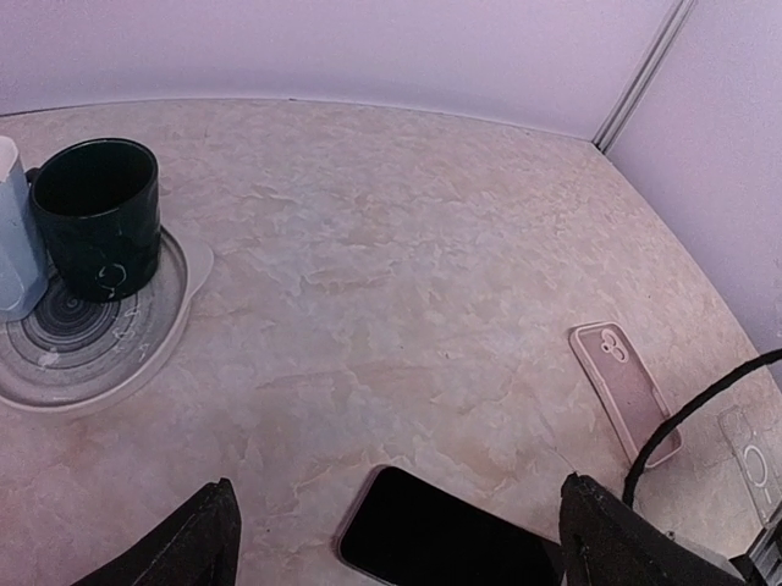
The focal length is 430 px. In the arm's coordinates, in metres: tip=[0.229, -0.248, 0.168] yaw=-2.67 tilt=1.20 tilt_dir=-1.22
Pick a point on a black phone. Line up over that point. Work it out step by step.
Black phone: pixel (411, 534)
Where the gripper would land: (311, 565)
Error right in the image ≈ 0.057 m
Error up in the image ≈ 0.021 m
Image right, in the arm's axes = (cos(yaw), sin(yaw)) = (cos(-2.67), sin(-2.67)) = (-0.891, -0.454)
Image up, in the arm's axes = (-sin(yaw), cos(yaw)) = (0.454, -0.891)
Move = error right × image right + error up × image up = 0.057 × (-0.891, -0.454) + 0.021 × (0.454, -0.891) = (-0.041, -0.045) m
New position = tip + move = (0.229, -0.248) + (-0.041, -0.045) = (0.188, -0.293) m
Distance to move = √((-0.041)² + (-0.045)²) = 0.061 m
Lined up to begin with (within 0.02 m)? 0.061 ≥ 0.02, so no
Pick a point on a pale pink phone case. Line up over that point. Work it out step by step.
Pale pink phone case: pixel (628, 391)
Where the gripper would land: (311, 565)
Error right in the image ≈ 0.284 m
Error up in the image ≈ 0.145 m
Image right, in the arm's axes = (cos(yaw), sin(yaw)) = (cos(-2.67), sin(-2.67)) = (-0.891, -0.454)
Image up, in the arm's axes = (-sin(yaw), cos(yaw)) = (0.454, -0.891)
Move = error right × image right + error up × image up = 0.284 × (-0.891, -0.454) + 0.145 × (0.454, -0.891) = (-0.187, -0.258) m
New position = tip + move = (0.229, -0.248) + (-0.187, -0.258) = (0.042, -0.506) m
Distance to move = √((-0.187)² + (-0.258)²) = 0.319 m
Lined up to begin with (within 0.02 m)? 0.319 ≥ 0.02, so no
